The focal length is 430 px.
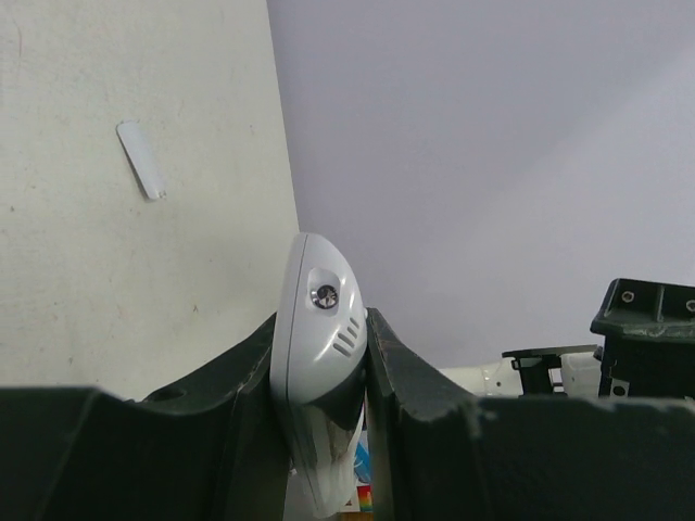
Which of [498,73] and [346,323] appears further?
[498,73]

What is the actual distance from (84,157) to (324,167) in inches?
22.45

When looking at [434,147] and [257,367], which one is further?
[434,147]

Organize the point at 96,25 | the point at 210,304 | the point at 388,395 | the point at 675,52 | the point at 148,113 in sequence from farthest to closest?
the point at 675,52, the point at 210,304, the point at 148,113, the point at 96,25, the point at 388,395

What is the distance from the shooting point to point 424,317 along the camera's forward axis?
0.812m

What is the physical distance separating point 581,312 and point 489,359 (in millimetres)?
186

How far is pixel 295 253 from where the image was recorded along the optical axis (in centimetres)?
10.4

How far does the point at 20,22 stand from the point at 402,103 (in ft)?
2.099

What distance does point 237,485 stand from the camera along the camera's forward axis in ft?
0.219

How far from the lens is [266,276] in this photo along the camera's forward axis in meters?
0.594

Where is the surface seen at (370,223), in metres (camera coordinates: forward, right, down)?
(0.813, 0.048, -0.080)

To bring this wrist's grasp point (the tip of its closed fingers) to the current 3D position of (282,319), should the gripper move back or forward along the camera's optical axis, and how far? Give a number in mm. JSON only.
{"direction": "back", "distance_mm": 56}

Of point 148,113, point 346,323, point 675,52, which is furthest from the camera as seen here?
point 675,52

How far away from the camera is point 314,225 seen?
0.829 m

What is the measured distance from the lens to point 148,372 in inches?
12.33

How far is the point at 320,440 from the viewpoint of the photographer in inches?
4.00

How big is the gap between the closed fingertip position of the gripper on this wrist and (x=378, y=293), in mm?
676

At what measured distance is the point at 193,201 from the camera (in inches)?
16.29

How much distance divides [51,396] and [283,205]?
0.704 m

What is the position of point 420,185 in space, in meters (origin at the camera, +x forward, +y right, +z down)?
(0.794, 0.140, -0.149)

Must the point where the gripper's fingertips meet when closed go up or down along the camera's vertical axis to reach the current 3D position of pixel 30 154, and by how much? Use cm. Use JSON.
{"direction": "up", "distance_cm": 7.9}

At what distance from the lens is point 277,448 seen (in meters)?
0.102

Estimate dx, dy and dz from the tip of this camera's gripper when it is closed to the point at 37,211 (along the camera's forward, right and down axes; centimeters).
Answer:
(8.6, -16.6, -4.7)

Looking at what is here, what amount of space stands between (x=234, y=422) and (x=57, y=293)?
231 mm

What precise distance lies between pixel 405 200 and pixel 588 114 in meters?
0.349

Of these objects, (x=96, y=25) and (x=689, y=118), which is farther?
(x=689, y=118)

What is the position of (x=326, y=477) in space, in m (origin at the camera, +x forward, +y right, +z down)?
(0.113, -0.005, 0.056)
